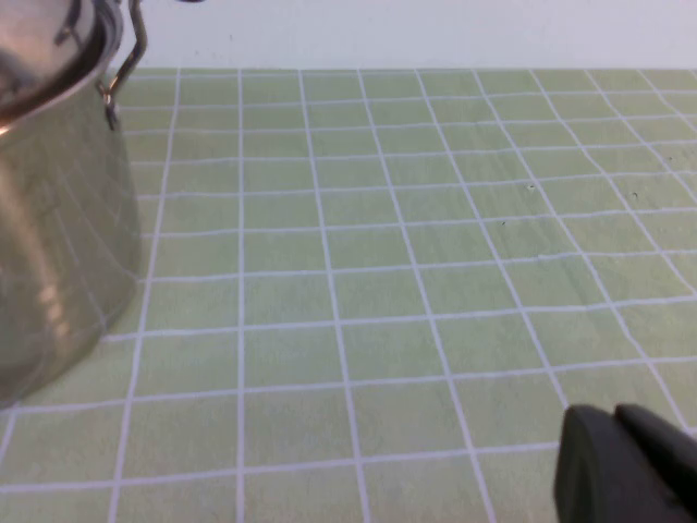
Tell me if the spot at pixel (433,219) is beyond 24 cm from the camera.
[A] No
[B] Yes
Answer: [B]
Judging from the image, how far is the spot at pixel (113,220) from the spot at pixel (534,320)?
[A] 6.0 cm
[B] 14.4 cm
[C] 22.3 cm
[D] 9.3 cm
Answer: [C]
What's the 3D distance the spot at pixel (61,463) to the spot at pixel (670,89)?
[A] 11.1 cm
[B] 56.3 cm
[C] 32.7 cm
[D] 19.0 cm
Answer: [B]
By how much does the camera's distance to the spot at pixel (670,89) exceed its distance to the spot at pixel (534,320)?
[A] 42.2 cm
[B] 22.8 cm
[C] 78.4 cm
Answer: [B]
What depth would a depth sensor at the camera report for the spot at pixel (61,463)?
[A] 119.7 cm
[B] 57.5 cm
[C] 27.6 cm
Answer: [C]
